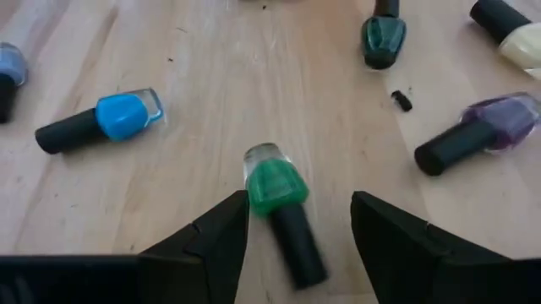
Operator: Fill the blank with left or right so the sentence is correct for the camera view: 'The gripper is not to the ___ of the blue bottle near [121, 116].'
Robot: Left
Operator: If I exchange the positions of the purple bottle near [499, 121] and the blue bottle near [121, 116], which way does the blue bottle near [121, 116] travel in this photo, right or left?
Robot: Right
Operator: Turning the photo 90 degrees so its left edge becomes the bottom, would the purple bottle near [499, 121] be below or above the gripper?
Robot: Above
